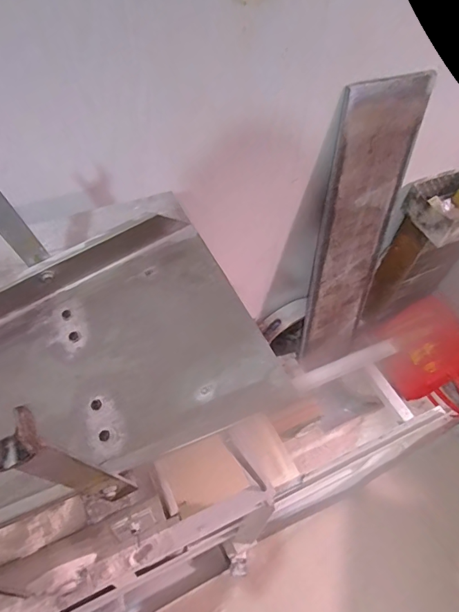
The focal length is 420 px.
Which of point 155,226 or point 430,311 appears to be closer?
point 155,226

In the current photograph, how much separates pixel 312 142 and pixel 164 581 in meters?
1.34

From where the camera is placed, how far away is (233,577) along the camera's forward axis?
4.308 feet

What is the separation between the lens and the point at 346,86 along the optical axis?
0.98 metres

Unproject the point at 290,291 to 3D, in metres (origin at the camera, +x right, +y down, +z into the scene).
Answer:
(0.226, -0.052, 1.567)

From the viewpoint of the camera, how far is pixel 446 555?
1544 millimetres

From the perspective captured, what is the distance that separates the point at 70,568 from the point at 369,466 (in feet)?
4.05

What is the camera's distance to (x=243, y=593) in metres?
1.33

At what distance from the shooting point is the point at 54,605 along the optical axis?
27.32 inches

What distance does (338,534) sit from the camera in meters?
1.42

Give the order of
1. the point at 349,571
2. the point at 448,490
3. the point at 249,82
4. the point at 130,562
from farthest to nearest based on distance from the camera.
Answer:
the point at 448,490, the point at 349,571, the point at 249,82, the point at 130,562

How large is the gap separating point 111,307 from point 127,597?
45.66 inches

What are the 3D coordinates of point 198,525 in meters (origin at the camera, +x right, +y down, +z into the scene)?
(-0.059, 0.409, 0.791)

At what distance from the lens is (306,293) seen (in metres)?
1.57

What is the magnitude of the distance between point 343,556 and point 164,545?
2.906 feet

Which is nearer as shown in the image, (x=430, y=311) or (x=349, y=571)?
(x=349, y=571)

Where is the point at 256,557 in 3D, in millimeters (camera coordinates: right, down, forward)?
(87, 822, 1389)

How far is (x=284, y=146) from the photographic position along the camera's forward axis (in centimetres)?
101.3

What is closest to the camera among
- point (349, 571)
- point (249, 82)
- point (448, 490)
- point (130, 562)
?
point (130, 562)

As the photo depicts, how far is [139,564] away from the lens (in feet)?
2.48

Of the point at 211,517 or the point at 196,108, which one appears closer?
the point at 211,517

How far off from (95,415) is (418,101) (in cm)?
110.7

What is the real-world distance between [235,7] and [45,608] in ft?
3.54
